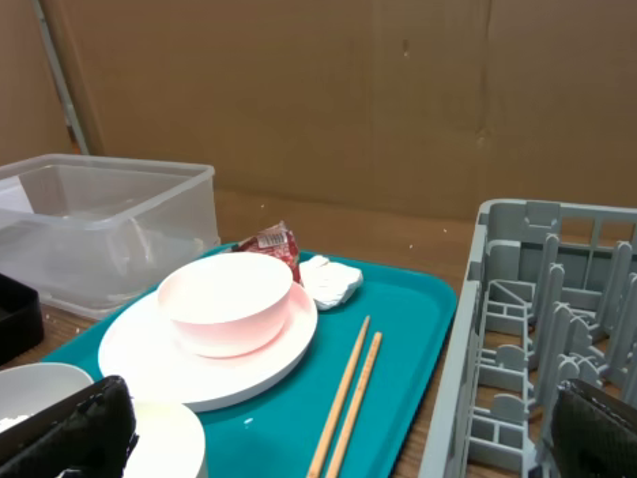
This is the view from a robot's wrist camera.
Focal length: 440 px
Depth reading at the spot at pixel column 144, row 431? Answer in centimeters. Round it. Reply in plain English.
Its depth is about 23 centimeters.
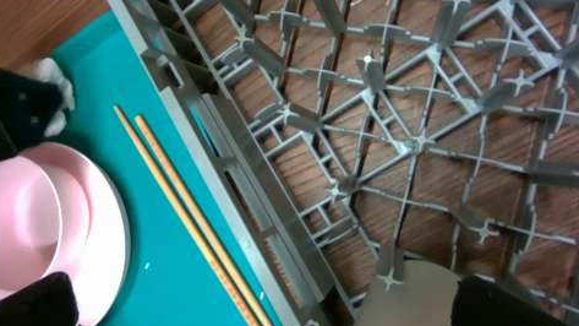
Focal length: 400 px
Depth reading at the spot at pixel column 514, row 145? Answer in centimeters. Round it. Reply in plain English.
Its depth is about 28 centimeters.
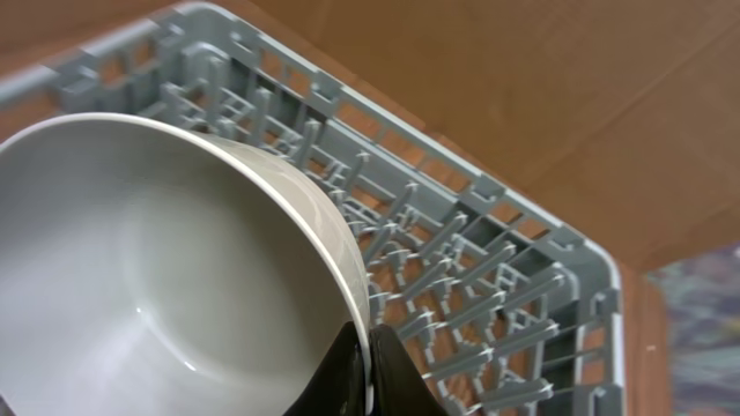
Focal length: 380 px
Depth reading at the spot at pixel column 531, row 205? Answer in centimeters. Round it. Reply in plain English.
Its depth is about 37 centimeters.
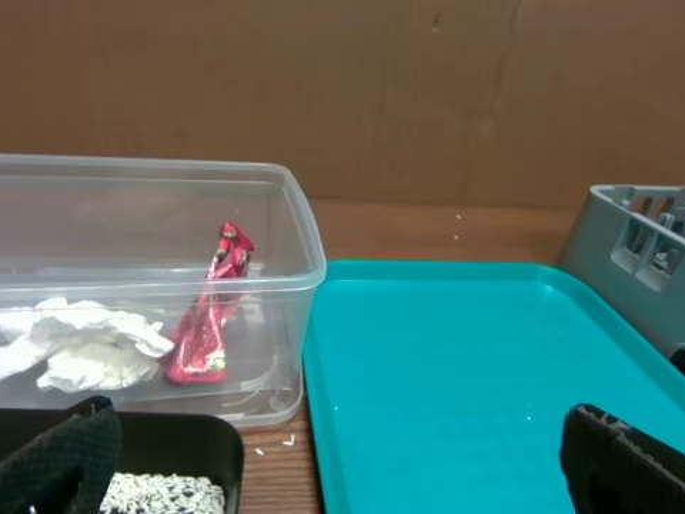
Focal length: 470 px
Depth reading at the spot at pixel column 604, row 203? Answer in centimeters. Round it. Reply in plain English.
Its depth is about 46 centimeters.
